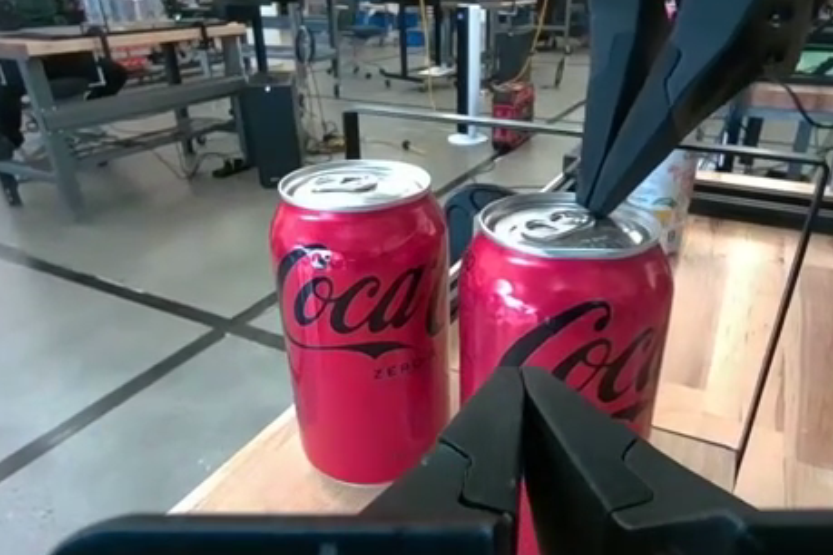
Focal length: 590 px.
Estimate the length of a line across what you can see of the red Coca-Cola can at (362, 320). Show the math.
Real size ≈ 12.6 cm
Edge pixels: (354, 162), (371, 483)
Apparent size = √((371 − 354)² + (483 − 162)²) = 321 px
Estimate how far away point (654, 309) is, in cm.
16.2
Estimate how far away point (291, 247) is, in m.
0.197
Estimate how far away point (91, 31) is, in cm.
280.7
